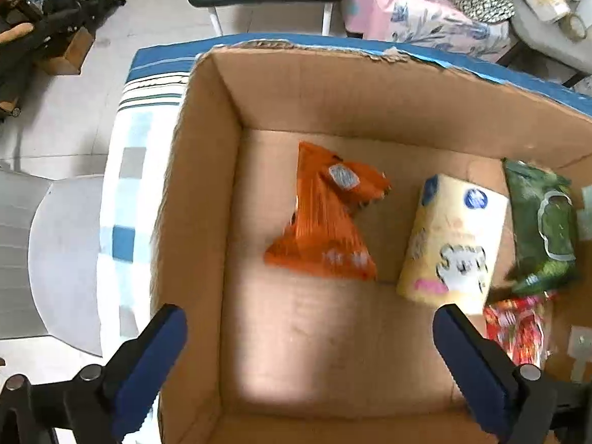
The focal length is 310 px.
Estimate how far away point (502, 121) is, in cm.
18.9
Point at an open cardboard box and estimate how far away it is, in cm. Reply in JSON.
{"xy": [199, 196], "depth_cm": 17.4}
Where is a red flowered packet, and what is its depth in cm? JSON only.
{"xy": [516, 328], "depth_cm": 20.4}
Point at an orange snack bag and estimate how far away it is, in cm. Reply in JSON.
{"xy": [326, 221], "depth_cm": 19.0}
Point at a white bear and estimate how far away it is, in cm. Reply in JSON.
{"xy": [451, 251], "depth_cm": 20.1}
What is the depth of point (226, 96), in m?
0.191
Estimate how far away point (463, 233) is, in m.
0.201
